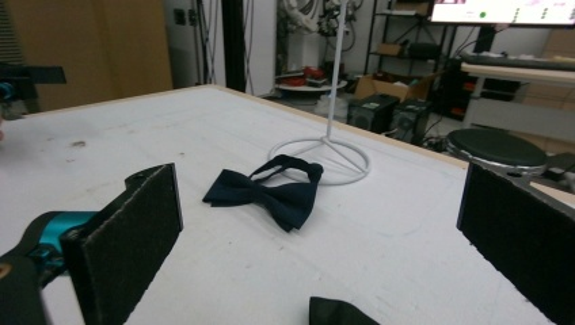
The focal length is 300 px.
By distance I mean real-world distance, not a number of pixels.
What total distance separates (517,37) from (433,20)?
45.07 inches

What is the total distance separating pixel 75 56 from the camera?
5.480ft

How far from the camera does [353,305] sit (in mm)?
193

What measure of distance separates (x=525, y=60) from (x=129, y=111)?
1.581 metres

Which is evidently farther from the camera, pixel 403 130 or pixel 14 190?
pixel 403 130

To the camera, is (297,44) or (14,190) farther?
(297,44)

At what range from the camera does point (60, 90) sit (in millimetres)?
1685

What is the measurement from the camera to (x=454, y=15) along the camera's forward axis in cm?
145.0

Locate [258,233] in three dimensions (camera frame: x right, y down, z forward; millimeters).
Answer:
(-26, 65, 267)

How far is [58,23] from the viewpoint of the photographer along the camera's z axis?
1.568 metres

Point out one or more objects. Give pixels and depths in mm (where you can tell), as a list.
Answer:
- dark scrap (339, 312): 188 mm
- bow tie (267, 194)

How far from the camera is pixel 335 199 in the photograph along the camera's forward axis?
32.0 centimetres

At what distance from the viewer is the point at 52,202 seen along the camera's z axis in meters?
0.297

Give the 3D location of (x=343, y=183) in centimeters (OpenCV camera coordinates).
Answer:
(6.6, 2.5, 34.7)

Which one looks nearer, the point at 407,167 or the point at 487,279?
the point at 487,279

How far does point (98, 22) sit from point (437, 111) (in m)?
2.669

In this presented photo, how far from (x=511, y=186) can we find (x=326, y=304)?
15.1cm

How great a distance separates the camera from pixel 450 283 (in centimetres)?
22.3
